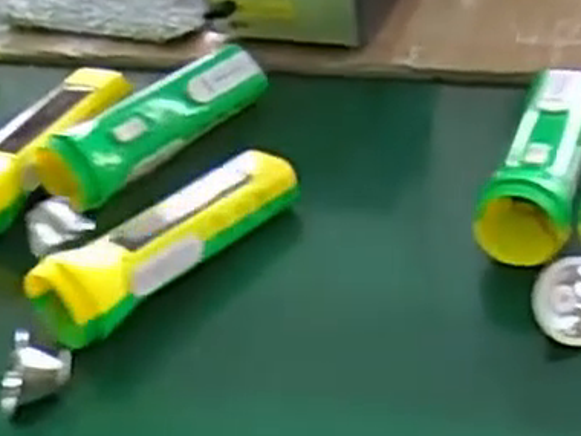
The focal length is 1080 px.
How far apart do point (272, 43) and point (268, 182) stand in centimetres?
19.3

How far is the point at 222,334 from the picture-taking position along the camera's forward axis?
0.666 metres

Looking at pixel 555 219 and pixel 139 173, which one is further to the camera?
pixel 139 173

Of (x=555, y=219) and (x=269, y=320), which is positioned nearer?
(x=555, y=219)

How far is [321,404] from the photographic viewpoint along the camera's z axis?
2.194ft

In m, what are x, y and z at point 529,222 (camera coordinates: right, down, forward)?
(0.130, 0.003, 0.584)

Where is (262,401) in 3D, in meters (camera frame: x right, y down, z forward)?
(-0.017, 0.111, 0.664)

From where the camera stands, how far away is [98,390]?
632mm

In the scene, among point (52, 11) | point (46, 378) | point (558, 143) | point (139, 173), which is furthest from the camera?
point (52, 11)

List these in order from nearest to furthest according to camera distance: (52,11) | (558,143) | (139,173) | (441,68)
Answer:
(558,143), (139,173), (441,68), (52,11)

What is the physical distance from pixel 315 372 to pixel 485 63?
0.259m

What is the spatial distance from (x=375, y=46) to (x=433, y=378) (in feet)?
0.847

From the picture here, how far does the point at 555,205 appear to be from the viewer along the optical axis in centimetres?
57.8

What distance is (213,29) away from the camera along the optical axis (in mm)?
850

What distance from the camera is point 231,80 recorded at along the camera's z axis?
2.444 feet

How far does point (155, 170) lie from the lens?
2.339 feet

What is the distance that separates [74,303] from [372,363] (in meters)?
0.197

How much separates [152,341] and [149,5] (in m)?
0.355

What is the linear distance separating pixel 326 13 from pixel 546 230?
282 millimetres

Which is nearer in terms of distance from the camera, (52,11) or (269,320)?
(269,320)

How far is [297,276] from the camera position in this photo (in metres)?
0.686

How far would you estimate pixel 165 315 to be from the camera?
65.4 cm

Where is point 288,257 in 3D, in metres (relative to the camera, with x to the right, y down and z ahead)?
(-0.001, 0.025, 0.685)
